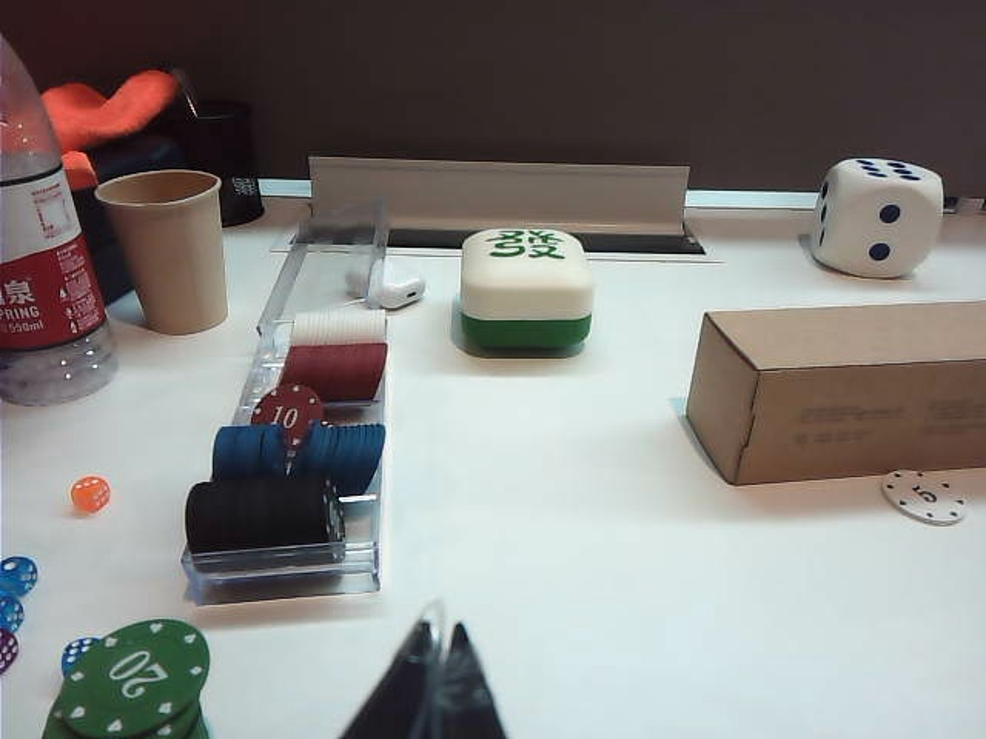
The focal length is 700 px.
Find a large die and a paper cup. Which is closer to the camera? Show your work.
Large die: pixel (878, 208), depth ≈ 56.6 cm
Paper cup: pixel (162, 211), depth ≈ 43.1 cm
Depths: 43.1 < 56.6
Closer: paper cup
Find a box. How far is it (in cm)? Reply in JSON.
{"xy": [806, 393], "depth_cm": 33.4}
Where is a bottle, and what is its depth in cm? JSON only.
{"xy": [56, 339], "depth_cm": 38.8}
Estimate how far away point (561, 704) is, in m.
0.250
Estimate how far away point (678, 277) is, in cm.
58.9
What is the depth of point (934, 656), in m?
0.271
